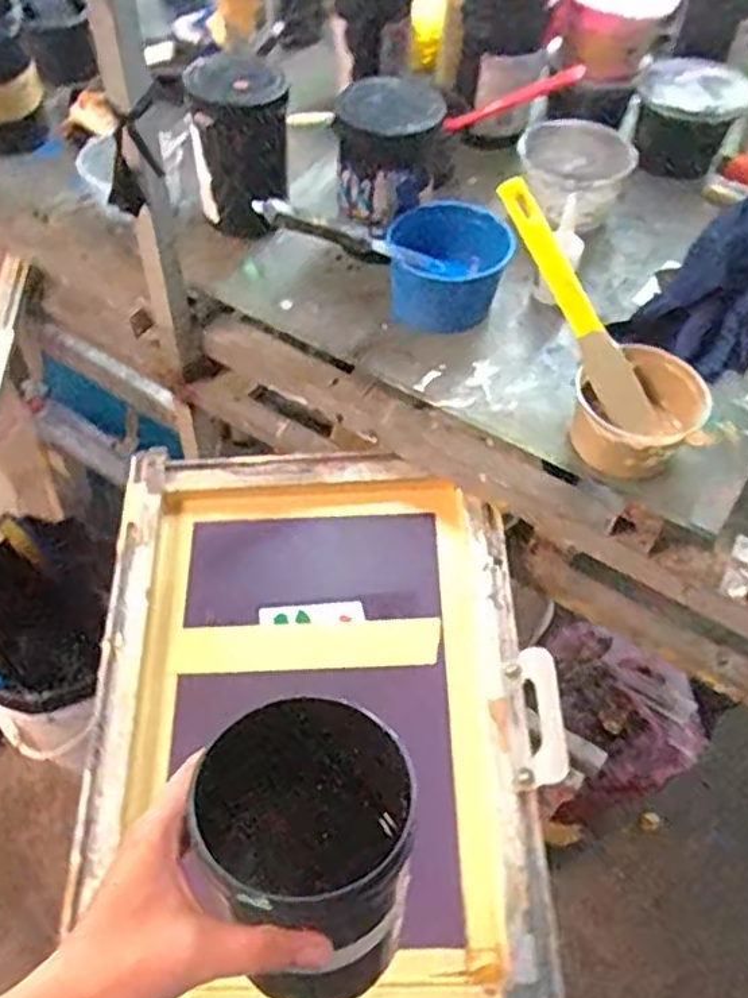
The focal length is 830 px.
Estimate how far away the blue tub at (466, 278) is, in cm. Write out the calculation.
Edges: (449, 199), (449, 334)
Real size ≈ 14.1 cm
Size in the image = 334 − 199 = 135 px
Distance from the camera = focal length × real size / size in the image = 830 × 14.1 / 135 = 86.7 cm
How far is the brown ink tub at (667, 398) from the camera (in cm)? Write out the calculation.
Edges: (573, 412), (711, 412)
Real size ≈ 12.6 cm
Size in the image = 711 − 573 = 138 px
Distance from the camera = focal length × real size / size in the image = 830 × 12.6 / 138 = 75.8 cm
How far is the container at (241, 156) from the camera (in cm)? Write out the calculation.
Edges: (238, 53), (238, 238)
Real size ≈ 20.8 cm
Size in the image = 238 − 53 = 185 px
Distance from the camera = focal length × real size / size in the image = 830 × 20.8 / 185 = 93.3 cm
